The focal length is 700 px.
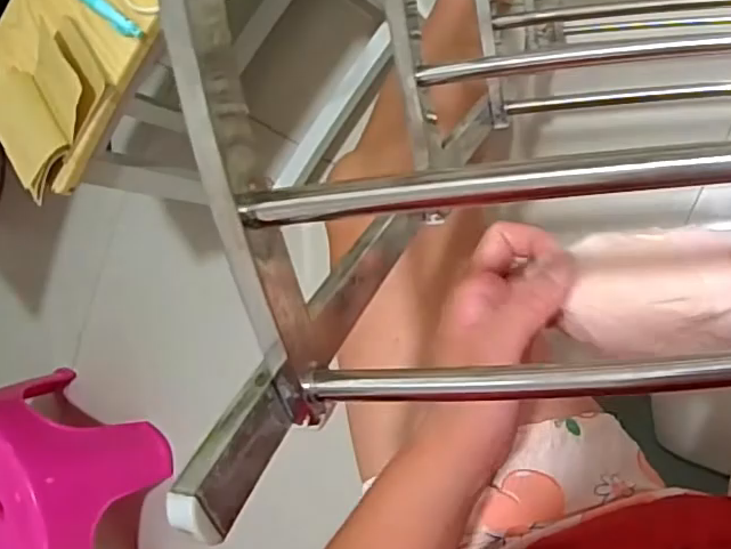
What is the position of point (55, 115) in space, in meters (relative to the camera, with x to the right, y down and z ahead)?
(-0.280, -0.123, 0.556)

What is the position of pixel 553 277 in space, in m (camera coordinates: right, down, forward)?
(0.086, 0.002, 0.312)

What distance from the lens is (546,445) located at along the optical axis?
0.452m

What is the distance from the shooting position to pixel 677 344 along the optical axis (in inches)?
12.42

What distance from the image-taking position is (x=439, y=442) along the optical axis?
1.031ft

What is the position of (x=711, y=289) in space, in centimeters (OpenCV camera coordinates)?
(16.0, 0.8, 29.8)

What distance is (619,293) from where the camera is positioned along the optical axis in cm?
31.0

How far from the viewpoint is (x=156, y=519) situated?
113.9 cm

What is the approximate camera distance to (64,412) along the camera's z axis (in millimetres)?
1166

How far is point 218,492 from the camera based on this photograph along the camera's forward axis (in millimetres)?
196

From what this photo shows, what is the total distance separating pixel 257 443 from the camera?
218 millimetres

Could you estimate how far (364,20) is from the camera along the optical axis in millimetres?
875
